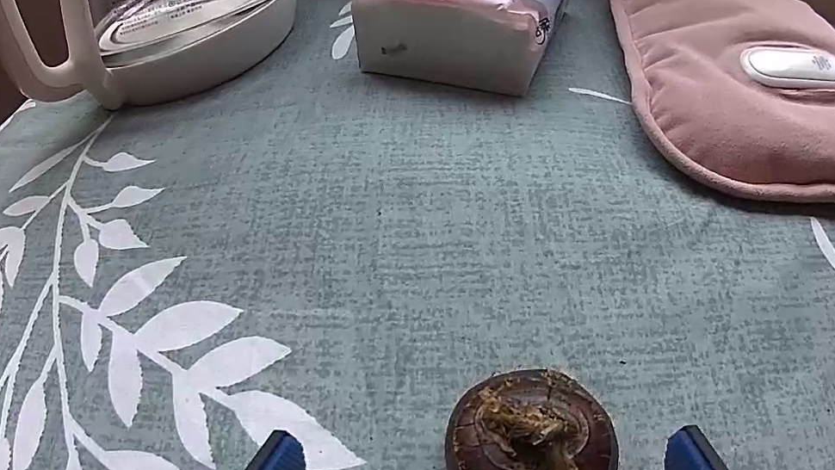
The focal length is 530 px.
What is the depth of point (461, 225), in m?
0.181
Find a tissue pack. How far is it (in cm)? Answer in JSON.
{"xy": [468, 8], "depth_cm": 21.5}
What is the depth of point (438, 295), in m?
0.163
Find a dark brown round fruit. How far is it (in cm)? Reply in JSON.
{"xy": [530, 439], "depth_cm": 11.2}
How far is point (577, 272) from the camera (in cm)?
17.1
